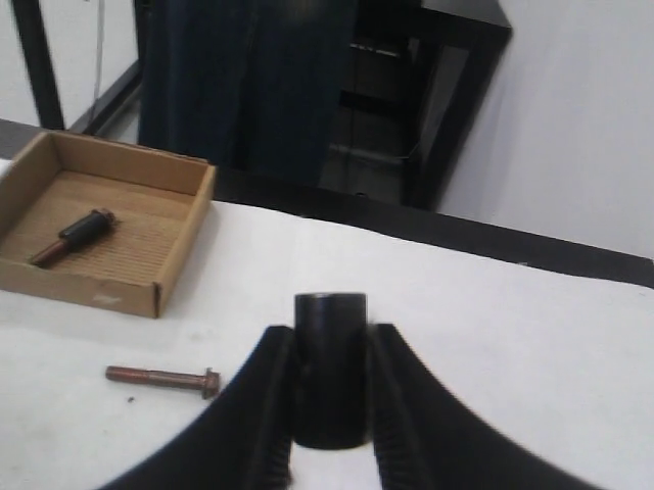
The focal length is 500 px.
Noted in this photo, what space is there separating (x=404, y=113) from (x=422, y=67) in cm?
22.3

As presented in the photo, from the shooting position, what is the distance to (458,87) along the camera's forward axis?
4.118 feet

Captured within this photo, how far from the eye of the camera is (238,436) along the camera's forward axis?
73 mm

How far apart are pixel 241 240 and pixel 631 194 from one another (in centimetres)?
48.4

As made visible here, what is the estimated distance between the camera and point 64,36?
1.919 metres

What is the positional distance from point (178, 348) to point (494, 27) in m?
1.062

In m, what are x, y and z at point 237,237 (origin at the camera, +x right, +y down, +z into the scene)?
(-0.082, 0.015, 0.457)

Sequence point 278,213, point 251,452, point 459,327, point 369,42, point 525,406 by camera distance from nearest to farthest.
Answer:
point 251,452 < point 525,406 < point 459,327 < point 278,213 < point 369,42

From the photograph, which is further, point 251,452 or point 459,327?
point 459,327

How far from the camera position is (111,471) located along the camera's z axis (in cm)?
29.2

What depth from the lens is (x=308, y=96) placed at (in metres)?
1.085

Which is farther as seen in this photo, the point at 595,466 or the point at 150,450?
the point at 595,466

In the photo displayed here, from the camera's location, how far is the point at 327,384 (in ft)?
0.349

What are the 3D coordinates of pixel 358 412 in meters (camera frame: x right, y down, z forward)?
(0.007, 0.041, 0.108)

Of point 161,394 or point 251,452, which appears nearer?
point 251,452

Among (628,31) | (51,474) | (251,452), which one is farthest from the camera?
(628,31)

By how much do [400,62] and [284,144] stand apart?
1.645 metres

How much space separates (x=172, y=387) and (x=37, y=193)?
230 mm

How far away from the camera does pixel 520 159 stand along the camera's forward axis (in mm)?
966

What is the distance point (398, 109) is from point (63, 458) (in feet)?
6.781

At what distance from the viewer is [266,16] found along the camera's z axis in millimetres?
970

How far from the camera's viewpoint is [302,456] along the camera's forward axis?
31.8cm

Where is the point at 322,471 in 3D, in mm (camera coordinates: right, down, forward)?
(-3, 155, 314)
